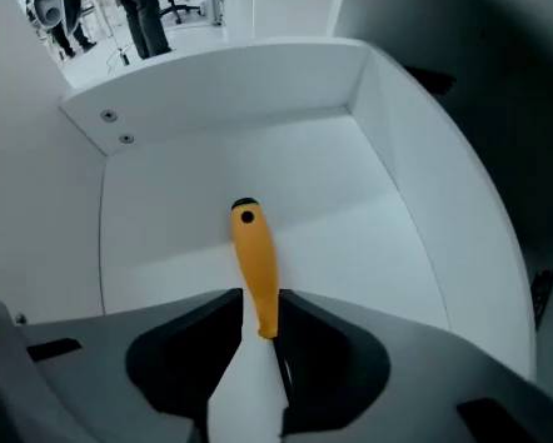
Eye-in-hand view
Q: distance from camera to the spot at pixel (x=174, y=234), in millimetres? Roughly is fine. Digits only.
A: 144
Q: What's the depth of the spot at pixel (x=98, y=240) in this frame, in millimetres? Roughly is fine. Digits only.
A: 133
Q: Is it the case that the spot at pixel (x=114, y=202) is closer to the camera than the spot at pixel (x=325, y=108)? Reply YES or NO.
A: YES
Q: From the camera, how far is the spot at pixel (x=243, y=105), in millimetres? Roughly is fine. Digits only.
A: 164
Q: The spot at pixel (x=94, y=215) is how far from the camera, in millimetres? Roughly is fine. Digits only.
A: 130
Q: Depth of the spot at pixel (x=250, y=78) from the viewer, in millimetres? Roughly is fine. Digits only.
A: 139
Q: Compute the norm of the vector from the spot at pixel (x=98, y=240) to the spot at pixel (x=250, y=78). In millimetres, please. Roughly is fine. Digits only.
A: 206
